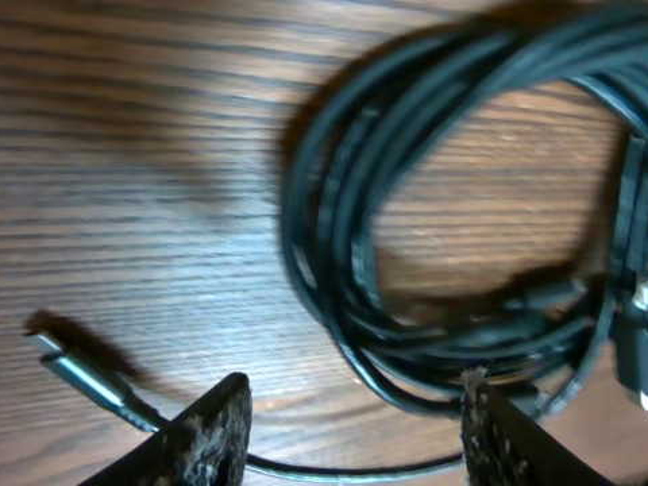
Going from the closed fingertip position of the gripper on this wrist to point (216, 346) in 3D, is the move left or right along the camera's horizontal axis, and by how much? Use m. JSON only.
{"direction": "left", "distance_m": 0.040}

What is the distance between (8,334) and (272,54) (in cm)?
9.7

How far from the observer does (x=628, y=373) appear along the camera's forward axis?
131mm

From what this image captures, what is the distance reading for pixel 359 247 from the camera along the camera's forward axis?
10.7cm

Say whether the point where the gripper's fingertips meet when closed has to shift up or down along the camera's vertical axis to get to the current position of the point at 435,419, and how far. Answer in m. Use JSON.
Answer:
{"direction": "down", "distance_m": 0.047}

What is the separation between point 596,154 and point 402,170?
0.220 feet

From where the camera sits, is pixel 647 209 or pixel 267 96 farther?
pixel 647 209

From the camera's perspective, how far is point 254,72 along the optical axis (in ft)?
0.295

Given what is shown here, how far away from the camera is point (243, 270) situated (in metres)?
0.120

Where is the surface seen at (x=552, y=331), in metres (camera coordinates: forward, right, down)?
(0.141, 0.077, 0.030)

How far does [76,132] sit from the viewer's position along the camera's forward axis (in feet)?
0.298

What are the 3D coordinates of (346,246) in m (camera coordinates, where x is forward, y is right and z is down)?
(0.106, 0.006, 0.001)

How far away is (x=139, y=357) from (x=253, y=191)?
0.064m

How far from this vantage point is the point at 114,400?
0.129 metres

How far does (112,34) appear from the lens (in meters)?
0.082

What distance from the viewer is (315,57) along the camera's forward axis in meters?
0.090

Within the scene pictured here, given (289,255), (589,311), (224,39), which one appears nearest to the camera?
(224,39)

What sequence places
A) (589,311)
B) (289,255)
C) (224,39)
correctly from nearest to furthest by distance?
(224,39)
(289,255)
(589,311)

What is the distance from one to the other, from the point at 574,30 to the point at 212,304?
4.30 inches

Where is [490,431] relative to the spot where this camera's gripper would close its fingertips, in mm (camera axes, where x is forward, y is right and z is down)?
(-20, 22, -1)

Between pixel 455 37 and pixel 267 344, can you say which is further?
pixel 267 344

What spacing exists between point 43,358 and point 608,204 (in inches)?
6.74

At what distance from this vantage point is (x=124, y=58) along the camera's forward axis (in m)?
0.084

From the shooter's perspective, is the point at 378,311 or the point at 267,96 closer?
the point at 267,96

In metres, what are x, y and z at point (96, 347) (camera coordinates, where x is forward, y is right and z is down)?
(0.126, -0.062, 0.029)

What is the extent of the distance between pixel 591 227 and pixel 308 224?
9.9 cm

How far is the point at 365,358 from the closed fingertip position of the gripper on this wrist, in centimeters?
3.4
